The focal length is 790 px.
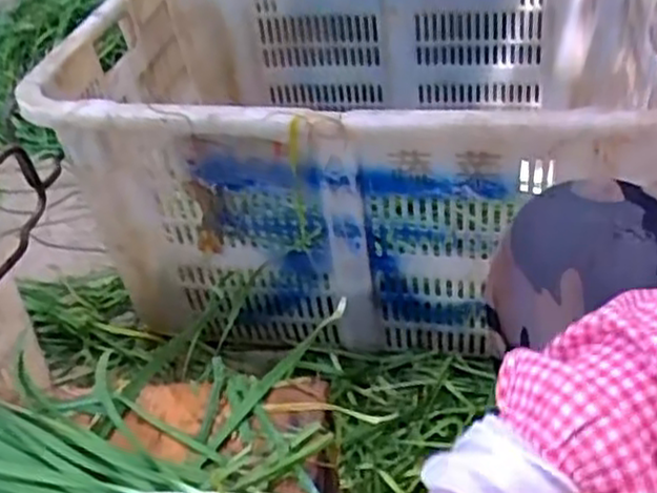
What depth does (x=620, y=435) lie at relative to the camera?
0.929 ft

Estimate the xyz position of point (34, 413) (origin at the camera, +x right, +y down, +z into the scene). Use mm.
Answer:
(-187, 106, 512)

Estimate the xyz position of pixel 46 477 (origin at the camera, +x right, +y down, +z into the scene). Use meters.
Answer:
(-0.158, 0.130, 0.454)

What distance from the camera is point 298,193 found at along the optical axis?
766mm

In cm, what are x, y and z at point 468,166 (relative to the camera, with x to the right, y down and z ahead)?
(12.8, -7.3, 71.1)

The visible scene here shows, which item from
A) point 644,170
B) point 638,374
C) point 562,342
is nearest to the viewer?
point 638,374

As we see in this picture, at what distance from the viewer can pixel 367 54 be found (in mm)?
1079

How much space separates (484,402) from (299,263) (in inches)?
9.61

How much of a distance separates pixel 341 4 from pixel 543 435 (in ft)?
2.76

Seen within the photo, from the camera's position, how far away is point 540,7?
3.298 feet

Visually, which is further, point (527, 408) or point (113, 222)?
point (113, 222)

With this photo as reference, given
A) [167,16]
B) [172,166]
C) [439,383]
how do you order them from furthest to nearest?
[167,16] → [439,383] → [172,166]

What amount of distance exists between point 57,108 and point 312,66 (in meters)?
0.44

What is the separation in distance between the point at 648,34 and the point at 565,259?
1.749ft

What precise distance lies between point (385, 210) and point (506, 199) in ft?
0.38

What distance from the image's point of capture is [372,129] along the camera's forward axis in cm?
68.6

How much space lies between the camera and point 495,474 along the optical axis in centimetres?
28.6

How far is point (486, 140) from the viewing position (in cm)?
67.4

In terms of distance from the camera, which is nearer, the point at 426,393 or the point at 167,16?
the point at 426,393

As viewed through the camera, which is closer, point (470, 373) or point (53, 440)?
point (53, 440)

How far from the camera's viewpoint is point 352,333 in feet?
2.90

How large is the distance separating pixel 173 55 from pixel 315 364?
484mm

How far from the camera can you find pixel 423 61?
1.06 metres
